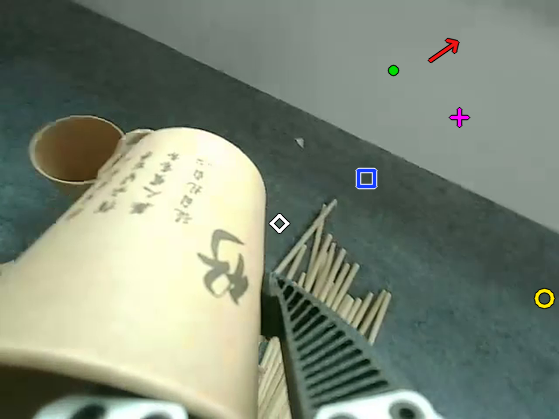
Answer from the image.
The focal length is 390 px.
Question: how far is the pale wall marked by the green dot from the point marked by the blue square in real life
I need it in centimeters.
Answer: 13 centimetres

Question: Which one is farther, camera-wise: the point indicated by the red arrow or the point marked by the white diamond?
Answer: the point marked by the white diamond

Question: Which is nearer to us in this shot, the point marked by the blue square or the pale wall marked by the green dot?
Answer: the pale wall marked by the green dot

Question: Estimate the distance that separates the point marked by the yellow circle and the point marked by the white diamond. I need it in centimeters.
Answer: 30 centimetres

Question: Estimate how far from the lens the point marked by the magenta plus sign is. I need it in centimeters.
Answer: 42 centimetres

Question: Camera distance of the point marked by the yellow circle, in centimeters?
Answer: 43 centimetres

